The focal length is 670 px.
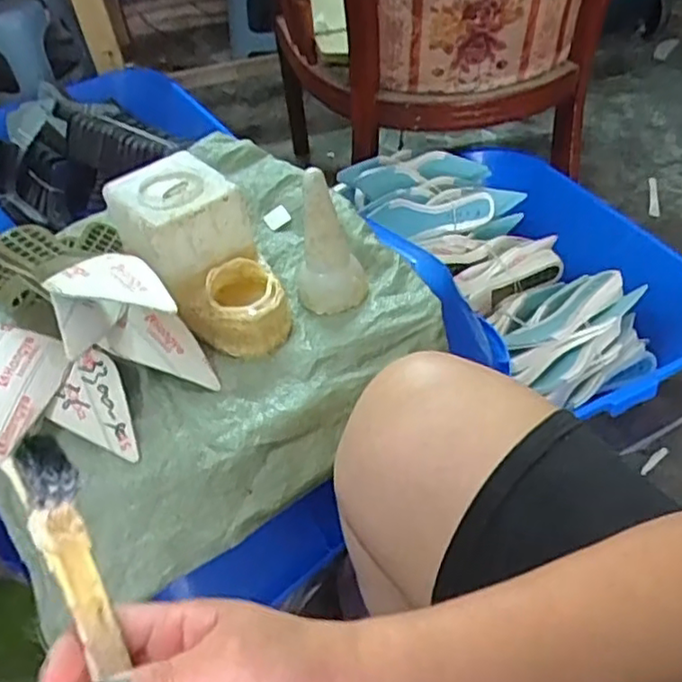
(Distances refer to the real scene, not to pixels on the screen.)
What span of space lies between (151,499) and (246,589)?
0.158m

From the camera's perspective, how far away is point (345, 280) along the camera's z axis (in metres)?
0.662

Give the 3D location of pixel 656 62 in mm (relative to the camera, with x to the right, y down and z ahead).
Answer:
(876, -773, 1866)

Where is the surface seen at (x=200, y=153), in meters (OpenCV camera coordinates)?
(-0.178, -0.237, 0.848)

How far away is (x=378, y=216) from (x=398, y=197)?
0.044 meters

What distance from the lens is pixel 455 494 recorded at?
44.5 centimetres

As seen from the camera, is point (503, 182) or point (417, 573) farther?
point (503, 182)

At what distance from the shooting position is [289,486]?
59.4cm

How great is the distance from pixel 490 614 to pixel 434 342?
0.362 meters

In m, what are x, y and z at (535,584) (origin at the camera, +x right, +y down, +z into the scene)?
(0.101, 0.126, 0.349)

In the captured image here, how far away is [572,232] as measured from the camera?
109.3cm

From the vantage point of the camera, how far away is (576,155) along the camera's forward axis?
1.452 metres

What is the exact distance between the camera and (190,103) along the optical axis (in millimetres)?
1561

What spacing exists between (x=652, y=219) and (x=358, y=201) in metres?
0.674

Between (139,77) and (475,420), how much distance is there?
1456 millimetres

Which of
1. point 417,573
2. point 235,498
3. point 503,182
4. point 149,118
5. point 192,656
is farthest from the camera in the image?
point 149,118

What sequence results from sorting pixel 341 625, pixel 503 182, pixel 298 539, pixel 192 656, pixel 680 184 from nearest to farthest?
1. pixel 192 656
2. pixel 341 625
3. pixel 298 539
4. pixel 503 182
5. pixel 680 184

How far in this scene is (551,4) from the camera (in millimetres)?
1047

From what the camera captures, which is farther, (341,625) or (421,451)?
(421,451)

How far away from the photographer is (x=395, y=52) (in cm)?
109.7

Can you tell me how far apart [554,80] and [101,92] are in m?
1.081

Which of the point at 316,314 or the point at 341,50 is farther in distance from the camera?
the point at 341,50

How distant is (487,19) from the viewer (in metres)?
1.036
